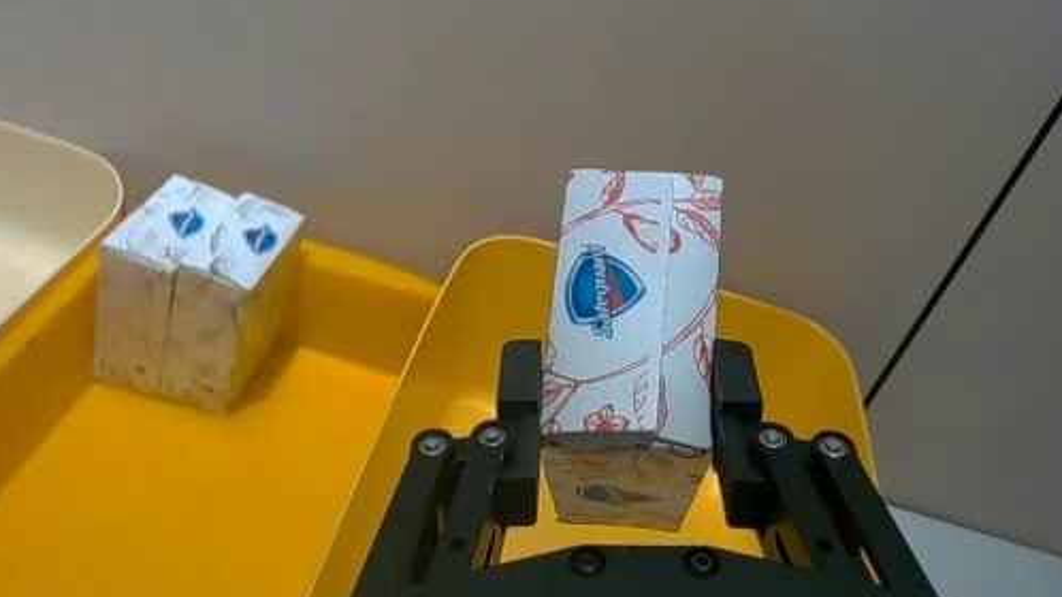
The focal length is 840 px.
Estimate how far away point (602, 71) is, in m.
0.378
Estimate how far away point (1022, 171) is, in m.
0.368
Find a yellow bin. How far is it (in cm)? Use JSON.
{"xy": [109, 551], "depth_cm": 36.8}
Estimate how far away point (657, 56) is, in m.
0.369
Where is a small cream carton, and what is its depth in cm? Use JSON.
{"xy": [630, 331], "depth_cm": 16.0}
